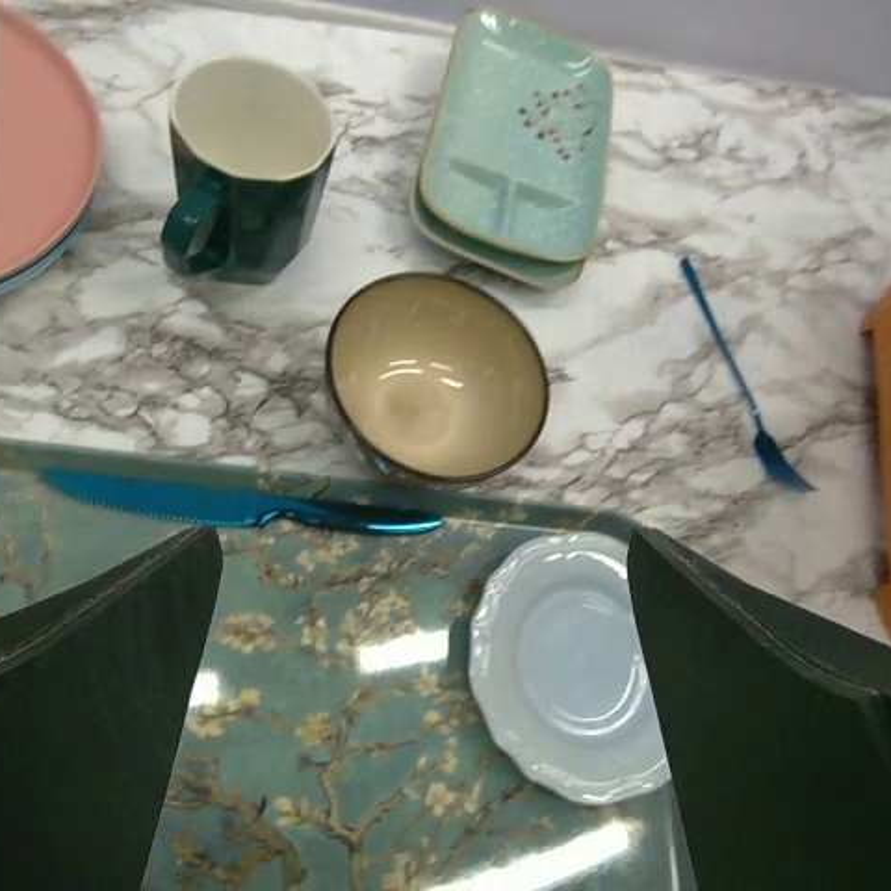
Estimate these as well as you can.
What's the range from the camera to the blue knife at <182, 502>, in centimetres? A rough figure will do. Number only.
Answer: 39
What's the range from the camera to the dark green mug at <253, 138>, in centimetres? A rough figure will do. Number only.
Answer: 37
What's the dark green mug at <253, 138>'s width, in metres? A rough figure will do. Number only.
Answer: 0.08
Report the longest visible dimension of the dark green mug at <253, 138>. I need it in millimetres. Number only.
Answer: 122
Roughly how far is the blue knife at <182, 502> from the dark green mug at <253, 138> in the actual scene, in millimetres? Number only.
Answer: 194
